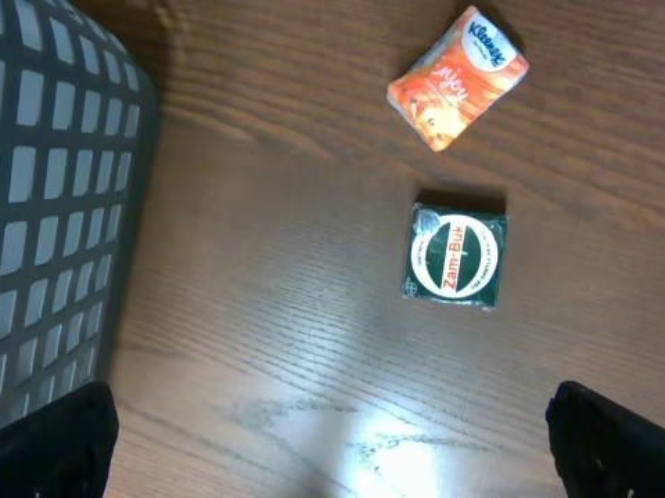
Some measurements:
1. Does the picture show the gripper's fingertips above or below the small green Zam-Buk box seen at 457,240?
below
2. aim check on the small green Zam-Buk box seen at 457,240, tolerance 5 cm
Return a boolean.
false
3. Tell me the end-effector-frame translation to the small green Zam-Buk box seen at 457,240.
right: 8.5 cm, down: 5.2 cm and forward: 19.6 cm
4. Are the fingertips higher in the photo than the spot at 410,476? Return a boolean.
true
